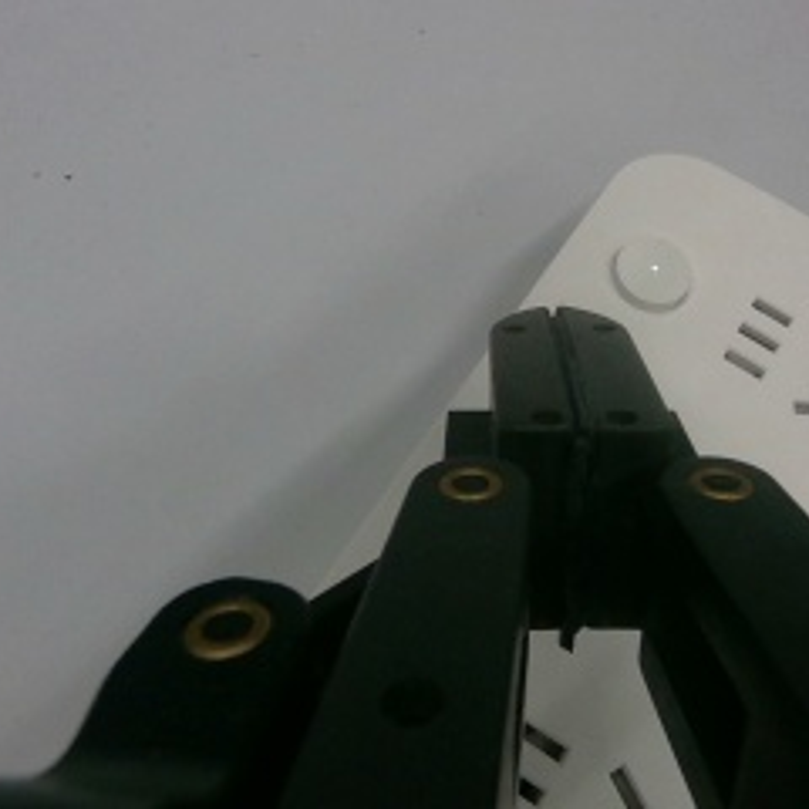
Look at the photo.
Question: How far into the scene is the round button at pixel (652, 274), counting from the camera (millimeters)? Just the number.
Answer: 136

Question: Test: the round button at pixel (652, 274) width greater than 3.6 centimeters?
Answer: No

